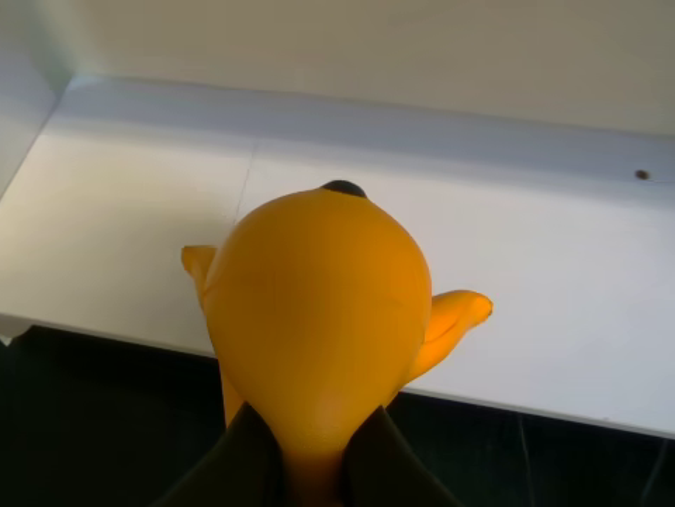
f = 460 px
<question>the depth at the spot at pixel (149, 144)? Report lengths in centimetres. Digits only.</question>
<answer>30.6</answer>
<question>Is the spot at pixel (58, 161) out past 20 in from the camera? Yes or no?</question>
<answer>no</answer>
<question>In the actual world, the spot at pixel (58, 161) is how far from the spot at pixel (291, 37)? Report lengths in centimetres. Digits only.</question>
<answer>18.0</answer>
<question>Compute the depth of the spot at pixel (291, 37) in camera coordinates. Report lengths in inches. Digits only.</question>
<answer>11.5</answer>
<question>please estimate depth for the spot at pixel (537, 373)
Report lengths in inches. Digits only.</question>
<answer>9.7</answer>
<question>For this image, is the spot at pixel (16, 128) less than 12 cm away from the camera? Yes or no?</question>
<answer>no</answer>
